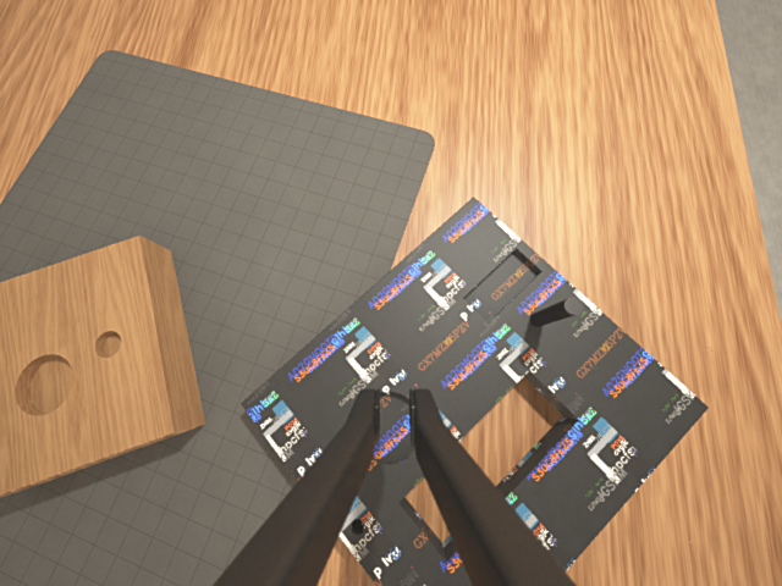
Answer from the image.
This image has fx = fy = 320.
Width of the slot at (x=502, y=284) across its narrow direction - 23 millimetres
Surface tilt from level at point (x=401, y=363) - 0°
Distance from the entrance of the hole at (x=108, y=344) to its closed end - 7 millimetres
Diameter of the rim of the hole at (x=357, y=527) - 8 millimetres
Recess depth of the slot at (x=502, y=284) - 6 millimetres
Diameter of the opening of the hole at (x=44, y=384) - 36 millimetres
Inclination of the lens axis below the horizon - 76°
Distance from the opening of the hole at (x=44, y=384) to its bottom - 8 millimetres
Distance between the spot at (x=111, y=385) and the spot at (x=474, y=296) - 232 millimetres
